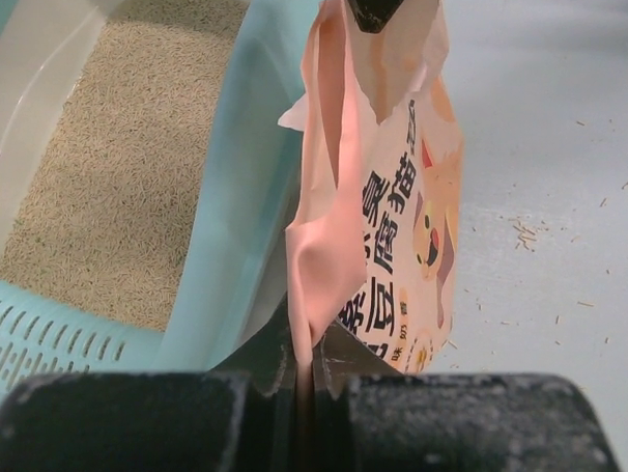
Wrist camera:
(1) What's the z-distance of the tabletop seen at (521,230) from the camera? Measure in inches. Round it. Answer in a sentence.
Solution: The distance from the camera to the tabletop seen at (521,230) is 14 inches.
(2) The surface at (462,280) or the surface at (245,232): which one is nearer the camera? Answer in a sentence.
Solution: Weighing the surface at (462,280) against the surface at (245,232) for camera distance, the nearer is the surface at (245,232).
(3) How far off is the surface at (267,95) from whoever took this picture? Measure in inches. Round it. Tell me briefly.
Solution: The surface at (267,95) is at a depth of 11 inches.
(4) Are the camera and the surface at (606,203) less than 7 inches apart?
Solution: No
